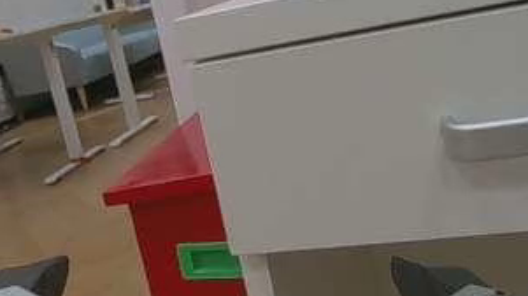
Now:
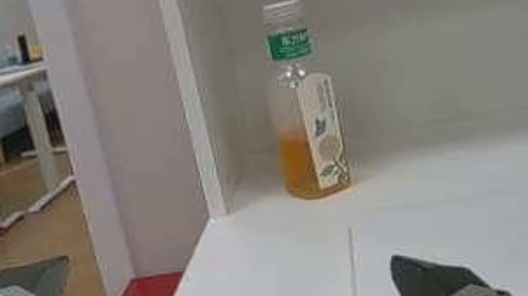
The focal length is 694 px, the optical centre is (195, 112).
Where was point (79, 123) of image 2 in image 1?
out of view
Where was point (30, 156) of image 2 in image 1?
[113, 103]
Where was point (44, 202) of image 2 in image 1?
[125, 137]
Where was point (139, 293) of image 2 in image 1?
hidden
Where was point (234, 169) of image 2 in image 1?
out of view
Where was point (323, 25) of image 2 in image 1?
out of view
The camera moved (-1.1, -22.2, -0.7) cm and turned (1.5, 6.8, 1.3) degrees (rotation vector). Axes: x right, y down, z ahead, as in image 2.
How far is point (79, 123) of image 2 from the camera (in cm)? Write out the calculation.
Same point in image 1: out of view, so can't triangulate
Estimated depth ≈ 95.5 cm
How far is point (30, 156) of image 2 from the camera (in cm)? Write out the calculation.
Same point in image 1: (113, 103)
Lens distortion: small
Without the rotation = (113, 103) rotated by (-1.5, -6.8, -1.3) degrees = (28, 124)
Disparity in y = 124 - 156 = -32 px
Pixels from centre = 124 - 112 = 12 px
Depth = (focal length · move down - pixels from centre · move ahead) / disparity = (694 · (-22.2) - 12 · (-0.7)) / (-32) = (-15406.8 - (-8.4)) / (-32) = -15398.4 / (-32) = 481.2 cm
